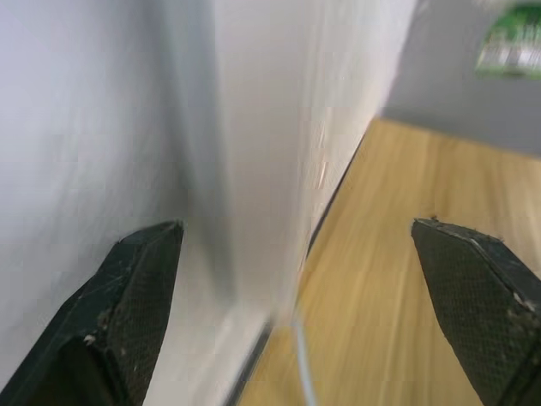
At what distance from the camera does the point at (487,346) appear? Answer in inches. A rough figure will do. I'd say 3in.
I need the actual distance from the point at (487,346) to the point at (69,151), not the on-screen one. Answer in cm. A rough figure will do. Just about 10cm.
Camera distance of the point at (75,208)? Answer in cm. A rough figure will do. Its depth is about 8cm.
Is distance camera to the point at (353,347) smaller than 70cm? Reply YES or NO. YES
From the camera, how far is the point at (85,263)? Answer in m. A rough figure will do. Roughly 0.09m.
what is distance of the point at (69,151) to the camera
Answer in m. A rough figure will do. Looks like 0.07m.
